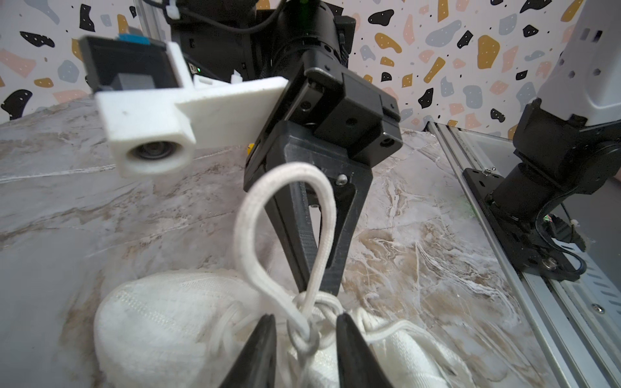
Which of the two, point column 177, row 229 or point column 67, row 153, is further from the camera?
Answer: point column 67, row 153
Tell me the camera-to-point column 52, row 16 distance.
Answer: about 0.396 m
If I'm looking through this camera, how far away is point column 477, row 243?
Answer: about 0.281 m
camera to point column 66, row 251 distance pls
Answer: about 0.194 m
